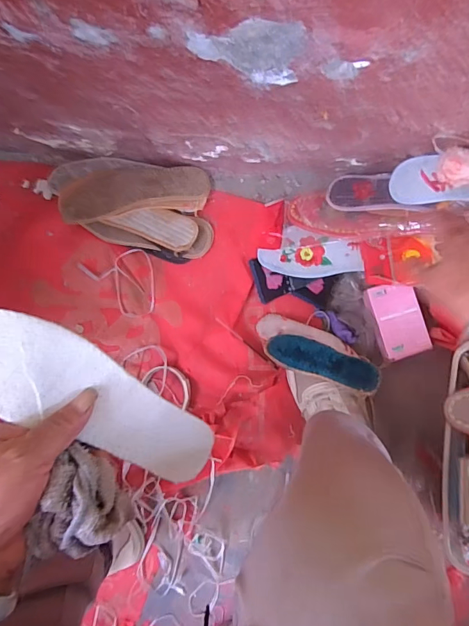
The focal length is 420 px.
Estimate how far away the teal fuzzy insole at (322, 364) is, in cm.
59.8
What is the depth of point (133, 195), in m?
0.647
